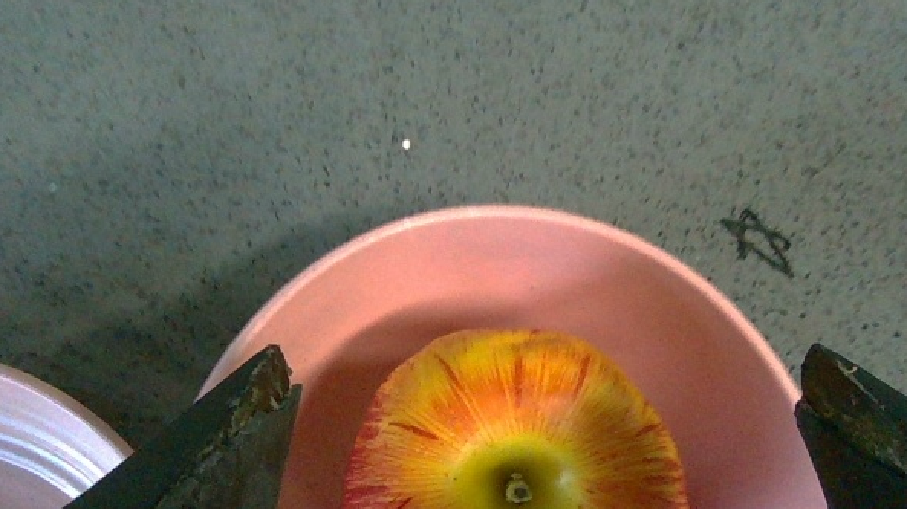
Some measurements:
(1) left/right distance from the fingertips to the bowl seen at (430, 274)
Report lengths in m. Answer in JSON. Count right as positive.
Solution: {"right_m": -0.021}
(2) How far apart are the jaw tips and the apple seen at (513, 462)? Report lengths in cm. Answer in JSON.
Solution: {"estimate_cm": 2.3}
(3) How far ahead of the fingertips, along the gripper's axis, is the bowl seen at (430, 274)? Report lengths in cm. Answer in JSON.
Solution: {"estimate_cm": 4.9}
